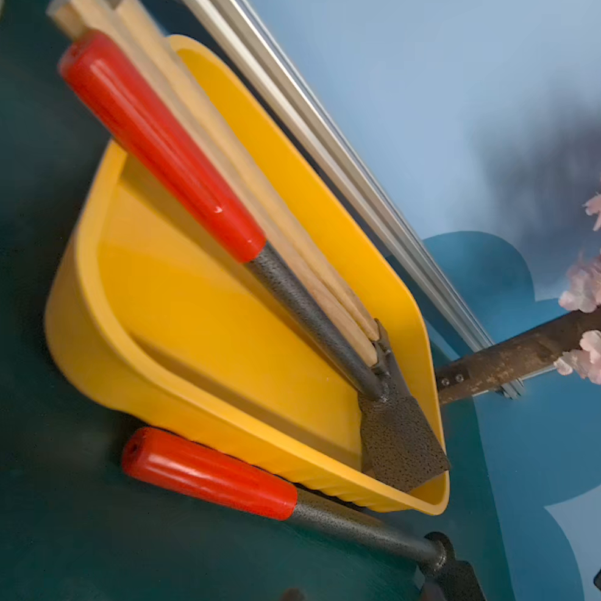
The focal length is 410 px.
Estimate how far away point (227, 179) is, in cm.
23.1
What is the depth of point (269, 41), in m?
0.31
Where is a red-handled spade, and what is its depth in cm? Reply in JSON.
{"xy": [404, 458], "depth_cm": 37.5}
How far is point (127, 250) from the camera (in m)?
0.25
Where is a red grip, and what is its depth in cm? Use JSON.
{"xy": [99, 72], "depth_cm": 15.7}
